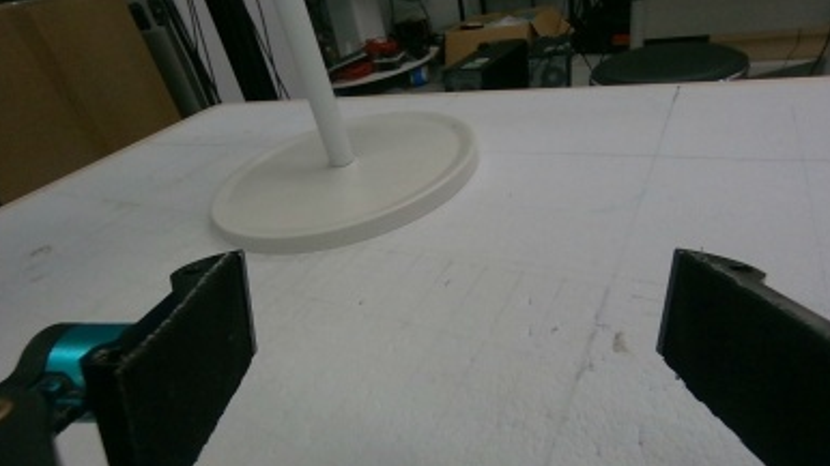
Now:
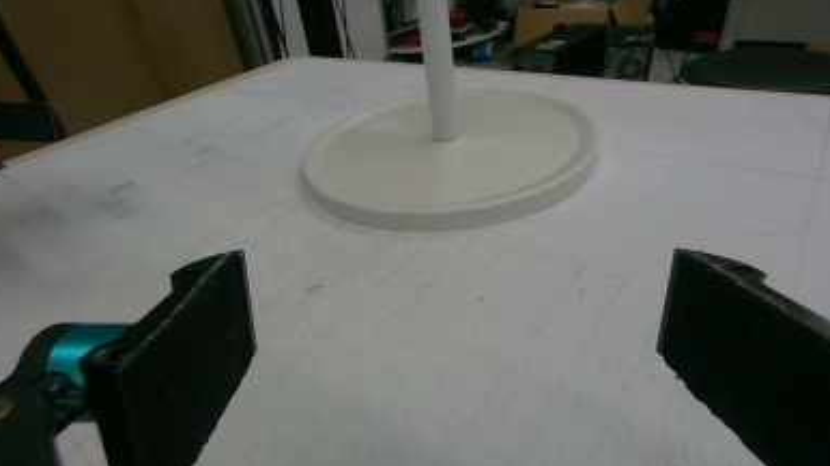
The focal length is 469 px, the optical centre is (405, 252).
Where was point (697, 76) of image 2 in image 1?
[604, 76]
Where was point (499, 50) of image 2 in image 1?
[434, 73]
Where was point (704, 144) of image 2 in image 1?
[568, 139]
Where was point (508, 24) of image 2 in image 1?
[439, 48]
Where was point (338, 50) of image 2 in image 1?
[272, 92]
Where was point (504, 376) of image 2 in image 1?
[373, 366]
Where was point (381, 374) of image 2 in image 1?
[266, 383]
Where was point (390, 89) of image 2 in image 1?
[301, 124]
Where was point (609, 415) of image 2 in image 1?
[457, 384]
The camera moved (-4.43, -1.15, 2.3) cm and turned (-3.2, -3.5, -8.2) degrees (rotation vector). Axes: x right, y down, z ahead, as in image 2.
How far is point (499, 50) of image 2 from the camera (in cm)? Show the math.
Same point in image 1: (434, 73)
Lens distortion: small
Corrected for the turn = (434, 73) rotated by (3.2, 3.5, 8.2) degrees = (492, 49)
Parallax in x = 492 - 499 = -7 px, too small to triangulate
Depth ≈ 298.3 cm
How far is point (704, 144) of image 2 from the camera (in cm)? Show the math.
Same point in image 1: (568, 139)
Lens distortion: small
Corrected for the turn = (568, 139) rotated by (3.2, 3.5, 8.2) degrees = (620, 135)
Parallax in x = 620 - 704 = -84 px
Pixels from centre = 620 - 405 = 215 px
Depth = (focal length × move right - pixels from centre × move ahead) / parallax = (469 × (-4.43) - 215 × 2.3) / (-84) = (-2077.67 - 494.5) / (-84) = -2572.17 / (-84) = 30.6 cm
